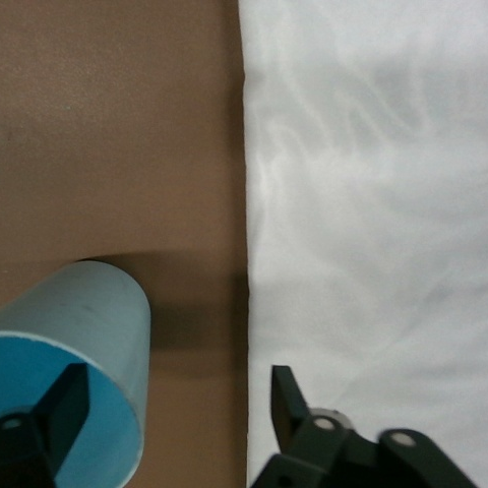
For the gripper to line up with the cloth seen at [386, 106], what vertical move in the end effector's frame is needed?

I'd say 12 centimetres up.

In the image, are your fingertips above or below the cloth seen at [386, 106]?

In the image, the fingertips are below the cloth seen at [386, 106].

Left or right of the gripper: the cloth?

For the cloth, it's right.

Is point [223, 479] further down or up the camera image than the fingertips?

In the camera image, point [223, 479] appears further down.

